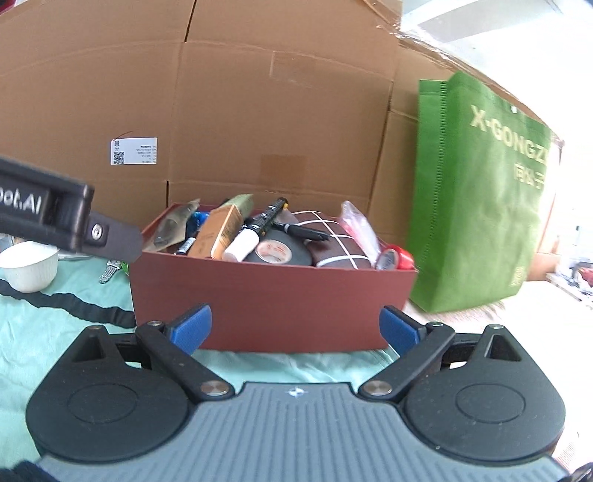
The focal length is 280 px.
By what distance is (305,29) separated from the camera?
36.0 cm

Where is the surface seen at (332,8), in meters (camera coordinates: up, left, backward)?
(0.416, -0.059, -0.350)

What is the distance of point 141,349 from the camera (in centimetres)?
7.9

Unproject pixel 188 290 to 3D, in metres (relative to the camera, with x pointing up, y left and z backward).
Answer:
(-0.036, 0.086, -0.201)

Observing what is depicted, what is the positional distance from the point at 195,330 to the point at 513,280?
0.678m

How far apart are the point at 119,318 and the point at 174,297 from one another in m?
0.123

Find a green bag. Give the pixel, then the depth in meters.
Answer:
(478,196), 0.387 meters

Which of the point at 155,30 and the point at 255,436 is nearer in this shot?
the point at 255,436

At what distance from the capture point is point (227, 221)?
27.5cm

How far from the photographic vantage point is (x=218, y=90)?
0.372 metres

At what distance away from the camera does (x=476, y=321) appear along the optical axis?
36.7 centimetres

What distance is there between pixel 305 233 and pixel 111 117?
0.372 m

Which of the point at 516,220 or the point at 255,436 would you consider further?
the point at 516,220

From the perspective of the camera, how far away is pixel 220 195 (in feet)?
1.457

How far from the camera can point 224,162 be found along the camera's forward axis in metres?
0.424

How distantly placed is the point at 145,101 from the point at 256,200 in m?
0.258

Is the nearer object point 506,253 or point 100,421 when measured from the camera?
point 100,421

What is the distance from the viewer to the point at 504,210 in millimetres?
415
